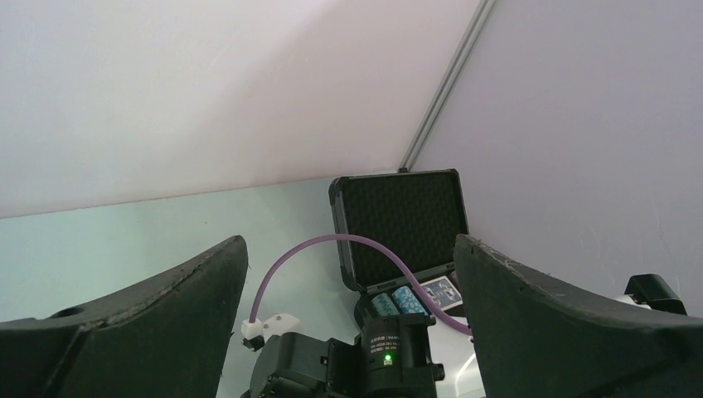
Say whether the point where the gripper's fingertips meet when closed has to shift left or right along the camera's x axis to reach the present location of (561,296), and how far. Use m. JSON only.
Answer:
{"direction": "right", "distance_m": 0.050}

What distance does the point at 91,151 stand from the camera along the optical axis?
1.937ft

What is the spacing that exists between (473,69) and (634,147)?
40.4cm

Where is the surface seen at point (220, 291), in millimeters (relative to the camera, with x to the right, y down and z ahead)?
(-44, 30, 118)

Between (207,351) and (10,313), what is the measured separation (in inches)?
22.45

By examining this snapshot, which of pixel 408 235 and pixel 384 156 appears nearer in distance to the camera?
pixel 408 235

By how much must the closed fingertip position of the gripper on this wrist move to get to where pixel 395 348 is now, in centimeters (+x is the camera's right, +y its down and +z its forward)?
(3.7, 10.9, 15.5)

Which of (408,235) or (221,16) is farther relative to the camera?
(408,235)

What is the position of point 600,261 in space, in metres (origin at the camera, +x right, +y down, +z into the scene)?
(0.524, 0.130, 0.749)

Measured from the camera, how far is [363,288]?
2.104 ft

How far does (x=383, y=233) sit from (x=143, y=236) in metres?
0.44

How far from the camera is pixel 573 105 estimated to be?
0.75m

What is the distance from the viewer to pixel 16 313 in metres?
0.48

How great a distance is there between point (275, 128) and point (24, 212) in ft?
1.51

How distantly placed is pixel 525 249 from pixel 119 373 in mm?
941

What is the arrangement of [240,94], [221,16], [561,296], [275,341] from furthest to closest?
[240,94] → [221,16] → [275,341] → [561,296]

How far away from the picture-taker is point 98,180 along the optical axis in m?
0.63

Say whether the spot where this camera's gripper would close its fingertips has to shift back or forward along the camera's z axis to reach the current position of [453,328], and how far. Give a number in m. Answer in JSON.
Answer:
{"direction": "forward", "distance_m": 0.159}

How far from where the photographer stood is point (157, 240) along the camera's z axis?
0.64 meters

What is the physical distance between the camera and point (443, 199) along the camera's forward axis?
0.80 m

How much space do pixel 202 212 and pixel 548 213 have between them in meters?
0.77

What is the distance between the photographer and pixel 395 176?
2.369 feet

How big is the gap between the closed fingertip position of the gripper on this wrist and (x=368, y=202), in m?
0.53

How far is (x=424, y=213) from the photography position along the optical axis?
2.492ft

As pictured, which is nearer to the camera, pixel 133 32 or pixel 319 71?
pixel 133 32

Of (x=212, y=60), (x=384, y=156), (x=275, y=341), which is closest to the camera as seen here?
(x=275, y=341)

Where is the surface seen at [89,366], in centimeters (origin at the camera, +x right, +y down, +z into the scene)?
(-4.6, 2.9, 6.1)
